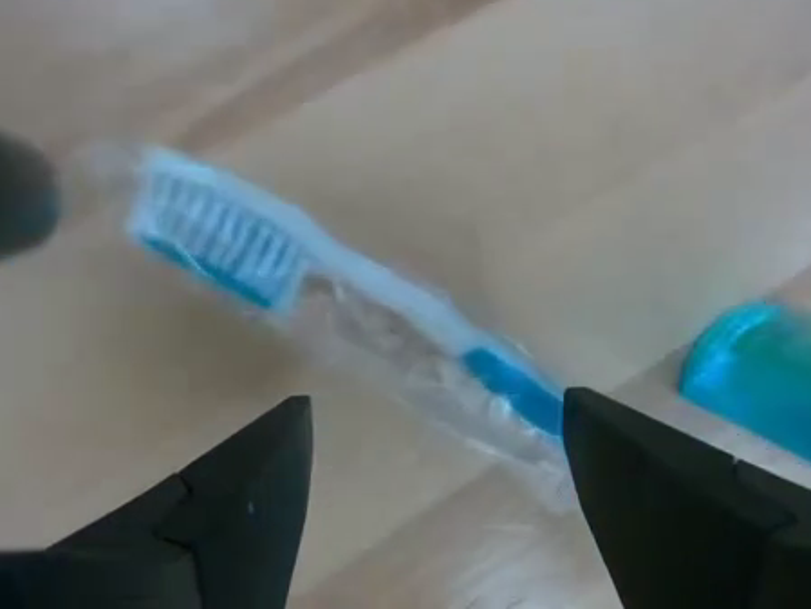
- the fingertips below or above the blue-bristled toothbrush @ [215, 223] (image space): below
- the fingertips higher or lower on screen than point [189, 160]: lower
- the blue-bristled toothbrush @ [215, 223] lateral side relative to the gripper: left
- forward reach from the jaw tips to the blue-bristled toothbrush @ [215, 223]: 6 mm
